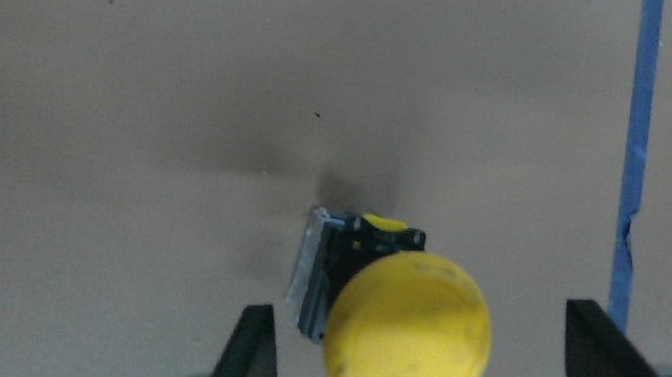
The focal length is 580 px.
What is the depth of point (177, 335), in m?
0.18
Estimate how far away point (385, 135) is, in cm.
20.3
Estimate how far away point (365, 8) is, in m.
0.20
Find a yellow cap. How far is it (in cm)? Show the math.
Location: (406, 341)
Endpoints: (326, 333), (491, 333)
Apparent size = 491 - 326 = 165 px
Actual size: about 3.8 cm
Depth = focal length * actual size / apparent size = 580 * 3.8 / 165 = 13.4 cm
